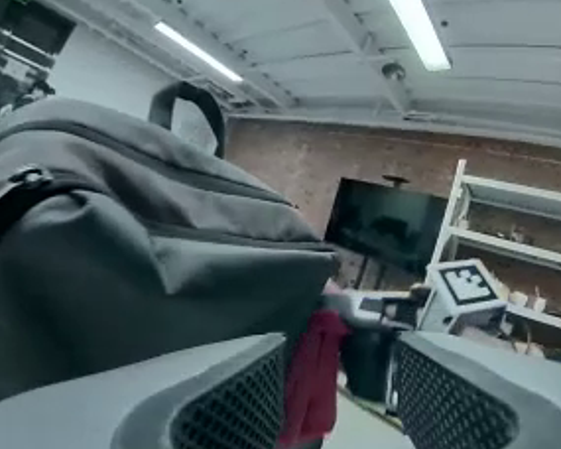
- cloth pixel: 311,377
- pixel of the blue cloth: no blue cloth in view
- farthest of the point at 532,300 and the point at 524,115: the point at 524,115
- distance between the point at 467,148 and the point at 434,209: 0.90 m
